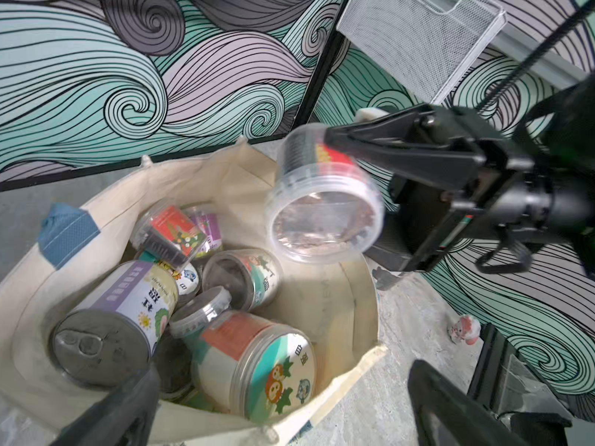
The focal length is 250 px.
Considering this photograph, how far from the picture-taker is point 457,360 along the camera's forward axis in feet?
1.715

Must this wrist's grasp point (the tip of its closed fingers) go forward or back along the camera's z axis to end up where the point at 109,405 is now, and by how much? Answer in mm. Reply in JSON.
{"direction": "back", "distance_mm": 27}

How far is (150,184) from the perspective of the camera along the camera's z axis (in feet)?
0.740

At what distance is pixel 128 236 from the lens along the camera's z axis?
236mm

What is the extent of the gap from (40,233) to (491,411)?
0.698 meters

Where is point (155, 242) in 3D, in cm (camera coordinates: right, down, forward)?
(-15.9, 2.1, 26.9)

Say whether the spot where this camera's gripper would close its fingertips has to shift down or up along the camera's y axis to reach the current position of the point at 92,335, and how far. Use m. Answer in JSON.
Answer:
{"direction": "down", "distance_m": 0.029}

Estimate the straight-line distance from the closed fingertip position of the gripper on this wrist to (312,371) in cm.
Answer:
15.1

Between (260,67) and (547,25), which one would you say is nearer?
(547,25)

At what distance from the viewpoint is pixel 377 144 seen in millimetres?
147

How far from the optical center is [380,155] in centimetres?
14.6

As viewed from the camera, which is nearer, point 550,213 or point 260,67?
point 550,213

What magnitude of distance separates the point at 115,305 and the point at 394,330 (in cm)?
47.7

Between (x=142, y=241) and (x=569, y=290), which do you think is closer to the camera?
(x=142, y=241)

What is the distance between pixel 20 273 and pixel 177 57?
0.435 meters

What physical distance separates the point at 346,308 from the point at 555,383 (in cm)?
66.3

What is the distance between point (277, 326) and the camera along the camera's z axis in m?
0.221

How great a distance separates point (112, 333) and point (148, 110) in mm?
431

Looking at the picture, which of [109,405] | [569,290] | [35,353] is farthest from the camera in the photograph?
[569,290]

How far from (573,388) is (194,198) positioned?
0.866m

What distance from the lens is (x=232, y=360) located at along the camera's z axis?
201 millimetres

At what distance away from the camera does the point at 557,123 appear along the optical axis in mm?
189

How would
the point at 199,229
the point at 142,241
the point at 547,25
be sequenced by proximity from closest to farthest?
the point at 142,241
the point at 199,229
the point at 547,25

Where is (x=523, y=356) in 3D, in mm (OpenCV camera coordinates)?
(535, 297, 622)

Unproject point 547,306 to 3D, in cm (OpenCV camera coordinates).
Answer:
(53.3, 16.8, 56.5)

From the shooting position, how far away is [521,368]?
585 mm

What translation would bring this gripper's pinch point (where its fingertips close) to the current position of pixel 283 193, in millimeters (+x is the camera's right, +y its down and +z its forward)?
(-2, -66, 34)
